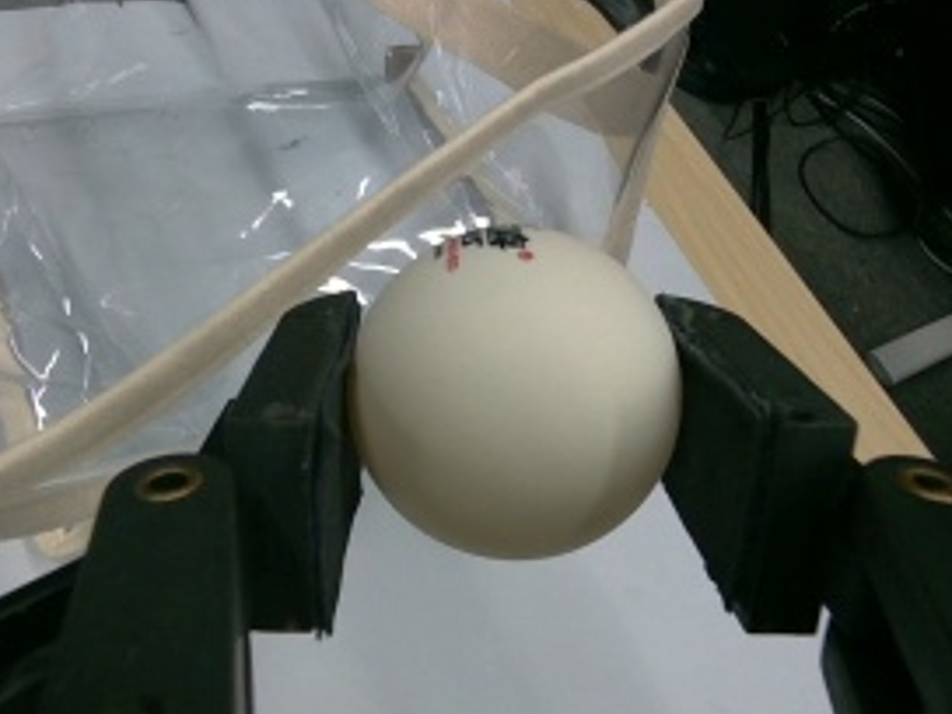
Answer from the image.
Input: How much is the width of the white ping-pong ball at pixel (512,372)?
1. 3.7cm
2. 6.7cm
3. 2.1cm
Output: 1
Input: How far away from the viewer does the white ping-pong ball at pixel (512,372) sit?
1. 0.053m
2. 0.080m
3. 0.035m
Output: 2
